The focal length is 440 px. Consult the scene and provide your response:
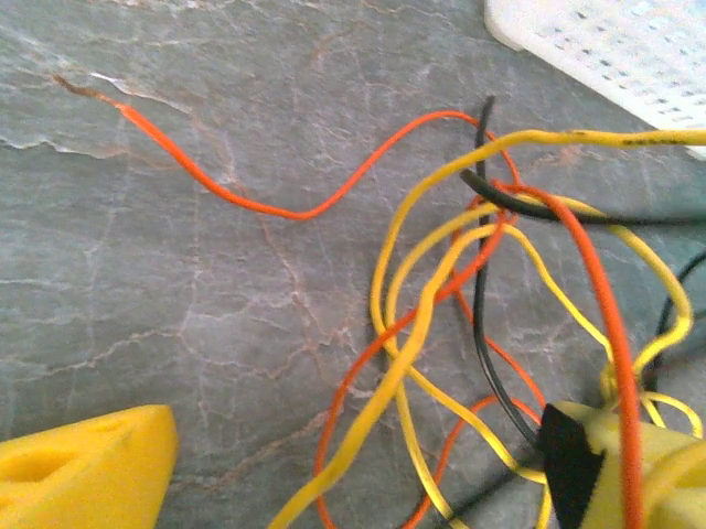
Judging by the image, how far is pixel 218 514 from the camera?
100 millimetres

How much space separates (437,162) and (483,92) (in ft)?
0.15

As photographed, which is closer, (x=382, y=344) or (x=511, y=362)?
(x=382, y=344)

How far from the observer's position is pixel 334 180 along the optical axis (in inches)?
5.24

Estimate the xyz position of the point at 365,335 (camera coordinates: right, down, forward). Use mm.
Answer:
(5, 20, 127)

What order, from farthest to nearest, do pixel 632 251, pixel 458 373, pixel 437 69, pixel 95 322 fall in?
pixel 632 251, pixel 437 69, pixel 458 373, pixel 95 322

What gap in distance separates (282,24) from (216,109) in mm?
40

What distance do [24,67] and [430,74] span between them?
126 millimetres

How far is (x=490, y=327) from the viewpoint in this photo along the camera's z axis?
151 millimetres

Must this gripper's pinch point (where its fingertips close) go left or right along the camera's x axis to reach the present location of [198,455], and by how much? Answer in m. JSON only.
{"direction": "left", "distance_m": 0.036}

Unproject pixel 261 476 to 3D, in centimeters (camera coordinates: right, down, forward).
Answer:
(-2.1, 5.2, 10.6)

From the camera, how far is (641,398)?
0.18 meters

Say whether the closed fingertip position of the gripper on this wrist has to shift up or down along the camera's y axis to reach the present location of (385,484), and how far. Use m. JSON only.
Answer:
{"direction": "down", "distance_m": 0.026}

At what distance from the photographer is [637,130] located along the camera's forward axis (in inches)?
8.96

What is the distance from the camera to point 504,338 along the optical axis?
0.15 meters

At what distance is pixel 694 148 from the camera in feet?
0.78

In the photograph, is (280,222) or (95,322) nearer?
(95,322)

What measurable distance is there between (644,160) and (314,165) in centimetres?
19.3

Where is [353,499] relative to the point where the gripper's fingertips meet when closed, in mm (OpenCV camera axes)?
(0, 28, 22)

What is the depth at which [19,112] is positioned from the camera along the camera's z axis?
97 millimetres

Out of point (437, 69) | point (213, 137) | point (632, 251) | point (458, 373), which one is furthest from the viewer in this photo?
point (632, 251)

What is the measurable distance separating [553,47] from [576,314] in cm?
10.9

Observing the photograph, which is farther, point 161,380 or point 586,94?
point 586,94

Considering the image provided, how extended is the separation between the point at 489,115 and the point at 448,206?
0.05 meters

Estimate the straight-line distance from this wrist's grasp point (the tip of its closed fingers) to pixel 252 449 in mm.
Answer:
29

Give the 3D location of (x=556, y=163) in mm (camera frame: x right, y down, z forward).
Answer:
(91, -45, 188)

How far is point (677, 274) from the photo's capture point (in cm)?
21.7
